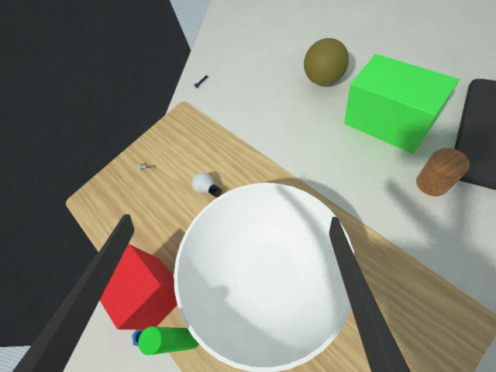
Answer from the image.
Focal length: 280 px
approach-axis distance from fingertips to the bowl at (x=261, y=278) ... 8.3 centimeters
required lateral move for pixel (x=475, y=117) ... Right
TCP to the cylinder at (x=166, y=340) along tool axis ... 0.9 centimeters
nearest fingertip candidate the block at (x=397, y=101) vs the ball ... The block
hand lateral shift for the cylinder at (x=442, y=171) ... Right 18.2 centimeters
